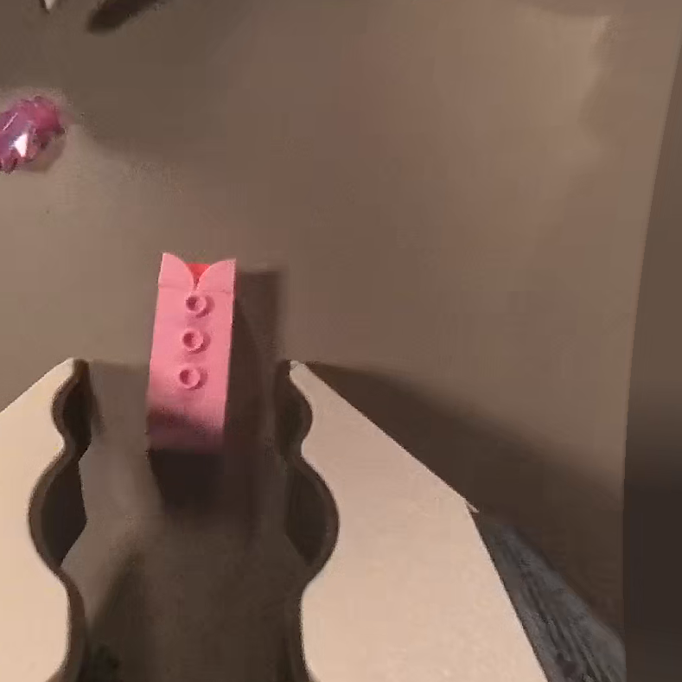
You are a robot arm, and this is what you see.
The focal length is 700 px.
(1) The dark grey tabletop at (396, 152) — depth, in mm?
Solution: 186
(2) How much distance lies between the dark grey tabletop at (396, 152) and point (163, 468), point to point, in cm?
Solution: 9.7
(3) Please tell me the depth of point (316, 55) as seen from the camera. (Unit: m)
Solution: 0.192
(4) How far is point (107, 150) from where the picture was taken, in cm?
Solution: 17.0
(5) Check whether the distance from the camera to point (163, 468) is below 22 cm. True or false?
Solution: true
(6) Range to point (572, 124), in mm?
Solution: 199
